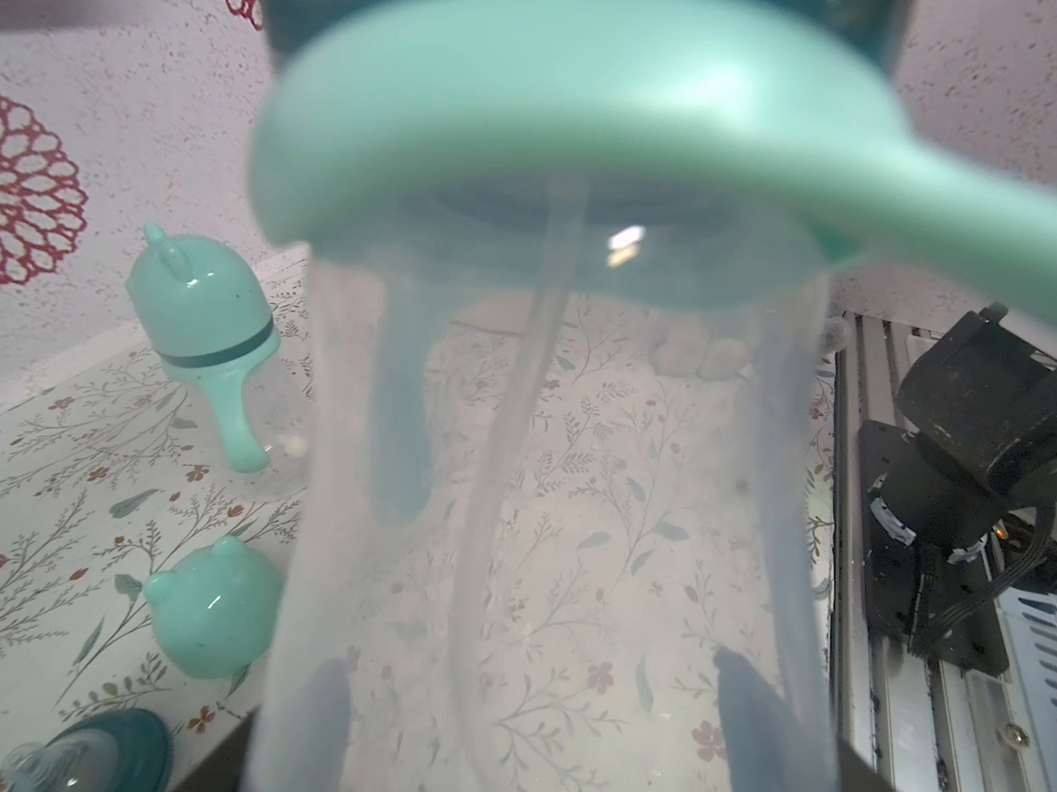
Can I get the width of the mint-green domed plastic cap located at (198, 299)? [centimeters]
=> 6.9 centimetres.
